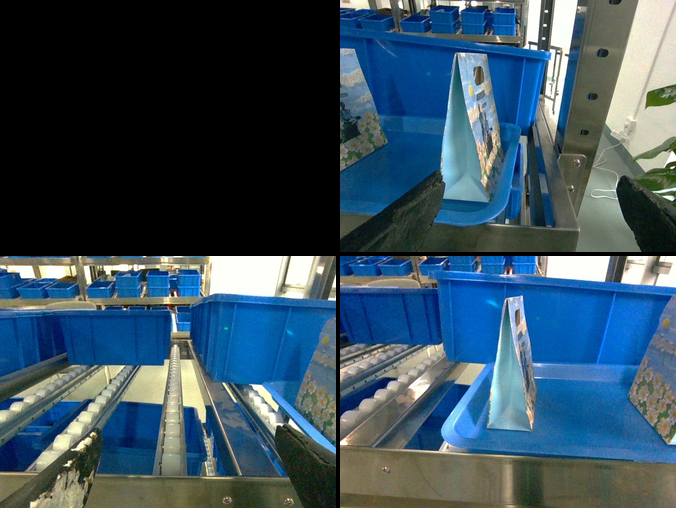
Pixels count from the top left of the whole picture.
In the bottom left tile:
Suppose you drive the end effector forward by 40 cm. Would you still come up short of the conveyor at pixel <171, 414>? Return a boolean.
=> false
Side of the conveyor at pixel <171, 414> with respect to the end effector: left or right? Tell me briefly.
=> With respect to the fingers, the conveyor at pixel <171, 414> is located on the left.
